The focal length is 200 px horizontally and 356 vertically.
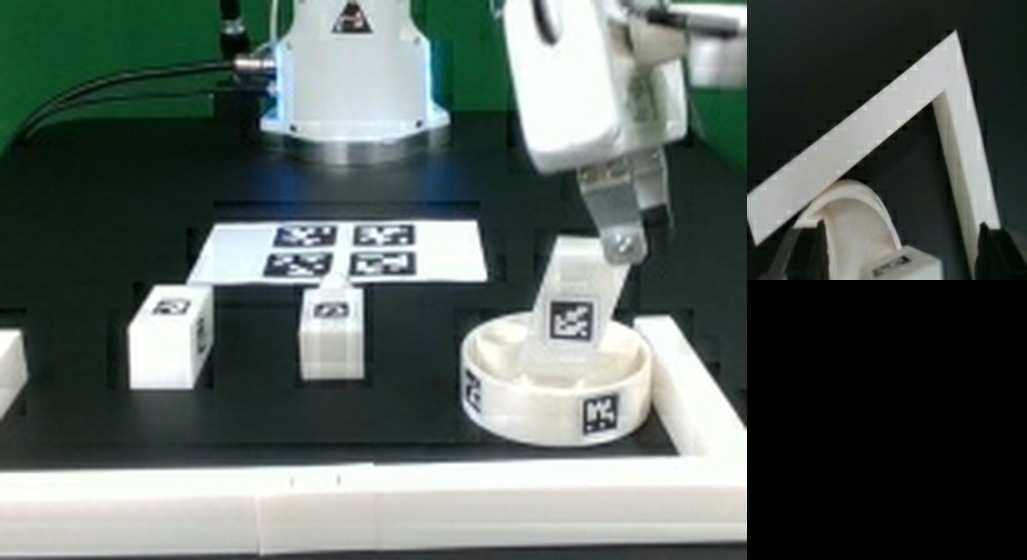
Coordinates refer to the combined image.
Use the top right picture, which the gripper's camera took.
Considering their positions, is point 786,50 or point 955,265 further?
point 955,265

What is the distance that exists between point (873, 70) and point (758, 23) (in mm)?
95

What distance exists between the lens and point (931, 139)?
18.9 centimetres

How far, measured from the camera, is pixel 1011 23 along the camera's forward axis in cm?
20.4

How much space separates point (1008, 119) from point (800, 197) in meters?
0.20

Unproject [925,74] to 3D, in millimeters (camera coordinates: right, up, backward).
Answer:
(29, 28, -156)

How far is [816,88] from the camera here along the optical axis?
169 millimetres

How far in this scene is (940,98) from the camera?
6.72 inches

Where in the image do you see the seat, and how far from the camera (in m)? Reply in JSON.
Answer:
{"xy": [852, 223], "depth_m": 0.167}

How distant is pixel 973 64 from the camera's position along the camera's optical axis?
196mm

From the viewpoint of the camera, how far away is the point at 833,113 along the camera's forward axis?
0.564 feet

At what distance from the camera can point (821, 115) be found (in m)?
0.17

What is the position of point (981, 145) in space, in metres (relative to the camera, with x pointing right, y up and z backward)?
(0.077, -0.004, -0.166)

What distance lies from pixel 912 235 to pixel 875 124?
7.7 centimetres

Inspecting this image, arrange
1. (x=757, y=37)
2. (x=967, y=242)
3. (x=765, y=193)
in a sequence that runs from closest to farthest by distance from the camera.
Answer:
(x=765, y=193) → (x=757, y=37) → (x=967, y=242)

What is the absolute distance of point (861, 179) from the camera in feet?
0.58

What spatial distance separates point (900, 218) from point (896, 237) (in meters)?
0.03

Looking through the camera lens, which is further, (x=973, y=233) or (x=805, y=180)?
(x=973, y=233)
